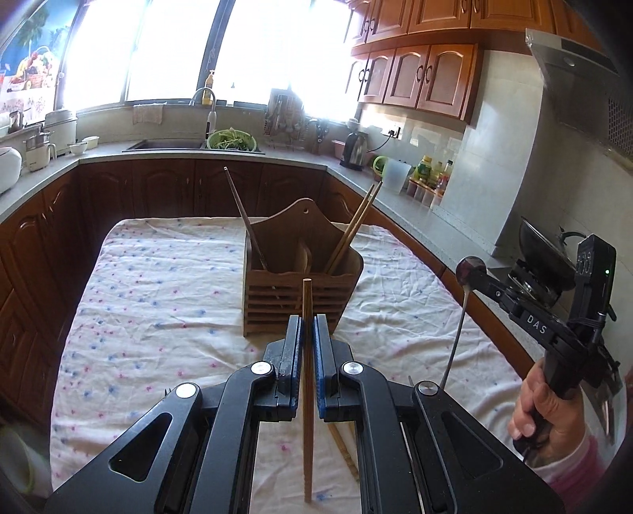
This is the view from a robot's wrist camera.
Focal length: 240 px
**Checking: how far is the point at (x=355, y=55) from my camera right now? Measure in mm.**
1350 millimeters

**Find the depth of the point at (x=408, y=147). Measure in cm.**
139.4 centimeters

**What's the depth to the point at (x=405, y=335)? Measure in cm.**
39.6 centimeters

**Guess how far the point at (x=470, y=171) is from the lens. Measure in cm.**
80.0 centimeters

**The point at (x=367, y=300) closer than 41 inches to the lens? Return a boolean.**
True

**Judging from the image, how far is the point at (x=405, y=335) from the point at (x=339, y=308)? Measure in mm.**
158 millimeters

